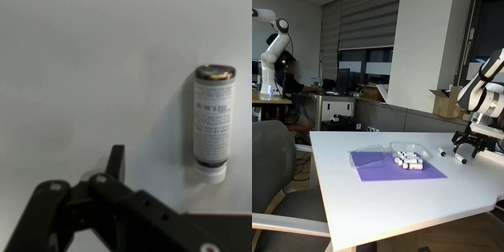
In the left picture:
Tell me how far into the scene the spot at [201, 114] sits, measured from the camera.
Relative to the camera, the spot at [201, 114] sits at a depth of 0.153 metres.
Work out how far the bottle @ [211, 122] is from the camera's viewpoint.
The bottle @ [211, 122] is at a depth of 0.151 metres.
Please compare the spot at [80, 184] and the spot at [98, 104] and say which is nearer to the camera.
In this photo, of the spot at [80, 184] and the spot at [98, 104], the one closer to the camera is the spot at [80, 184].
Tell me the distance between the camera and the spot at [210, 104].
Seen from the camera, the spot at [210, 104] lies at a depth of 0.146 metres.
Tell me the distance from the viewpoint to the spot at [136, 211].
The scene depth at the spot at [136, 211] is 0.087 metres.
Please tell me the depth of the spot at [114, 85] as seen from the camera.
The depth of the spot at [114, 85] is 0.161 metres.
How far into the scene is the spot at [242, 161], counting from the camera?
Judging by eye, the spot at [242, 161] is 0.194 metres from the camera.
What's the length of the vector from the spot at [114, 85] to the spot at [80, 184]?
Measured point to point, the spot at [114, 85] and the spot at [80, 184] are 0.067 metres apart.
